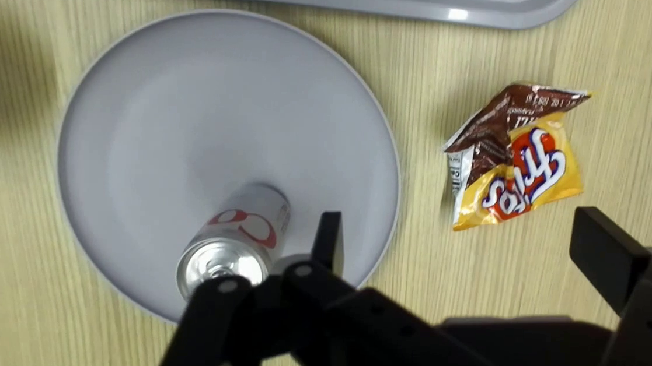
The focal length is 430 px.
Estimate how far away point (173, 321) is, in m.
0.362
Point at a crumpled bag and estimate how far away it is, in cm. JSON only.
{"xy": [532, 171], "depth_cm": 33.9}
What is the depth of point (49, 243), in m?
0.355
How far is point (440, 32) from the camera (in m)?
0.327
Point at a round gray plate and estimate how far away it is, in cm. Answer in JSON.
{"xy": [146, 101], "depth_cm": 32.5}
